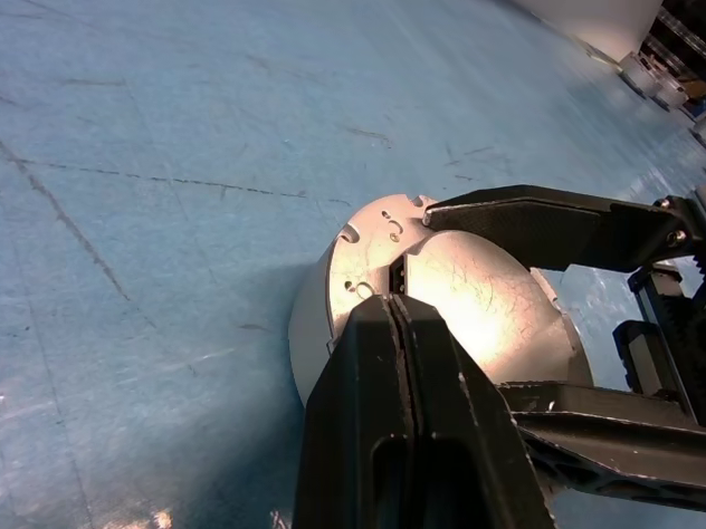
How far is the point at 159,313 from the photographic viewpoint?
118mm

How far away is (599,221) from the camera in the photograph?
0.14 m

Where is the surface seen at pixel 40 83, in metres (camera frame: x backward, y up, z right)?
(-0.142, 0.060, -0.103)

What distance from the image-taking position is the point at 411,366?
0.234 feet

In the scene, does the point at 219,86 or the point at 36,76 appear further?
the point at 219,86

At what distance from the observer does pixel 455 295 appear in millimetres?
120

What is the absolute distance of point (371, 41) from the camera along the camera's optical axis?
0.31 metres

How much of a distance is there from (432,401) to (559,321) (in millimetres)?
87

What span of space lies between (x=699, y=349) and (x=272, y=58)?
21.5cm

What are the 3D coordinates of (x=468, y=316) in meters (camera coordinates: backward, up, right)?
(-0.119, -0.014, 0.031)

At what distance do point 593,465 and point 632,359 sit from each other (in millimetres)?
69

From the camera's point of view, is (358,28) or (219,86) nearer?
(219,86)

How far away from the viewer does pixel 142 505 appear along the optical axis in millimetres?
92

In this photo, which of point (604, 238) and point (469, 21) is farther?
point (469, 21)

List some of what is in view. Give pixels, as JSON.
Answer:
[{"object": "motor housing", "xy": [313, 333]}]

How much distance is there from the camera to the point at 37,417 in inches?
3.58

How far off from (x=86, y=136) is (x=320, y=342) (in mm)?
103

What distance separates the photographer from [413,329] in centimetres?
7.9
